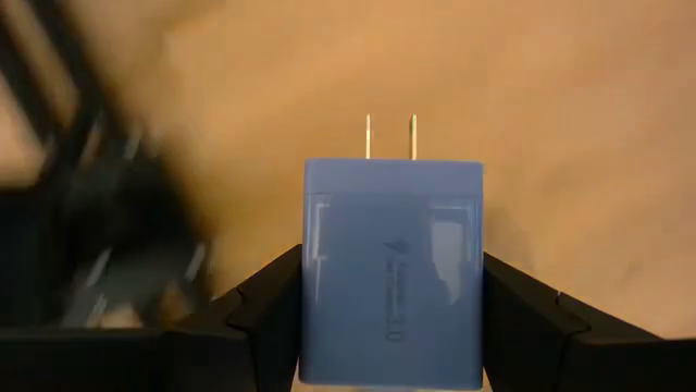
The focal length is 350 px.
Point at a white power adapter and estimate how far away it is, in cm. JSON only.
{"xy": [393, 257], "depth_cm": 8.7}
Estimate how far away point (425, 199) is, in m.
0.087
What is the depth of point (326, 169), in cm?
8.9
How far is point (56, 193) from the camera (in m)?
0.302
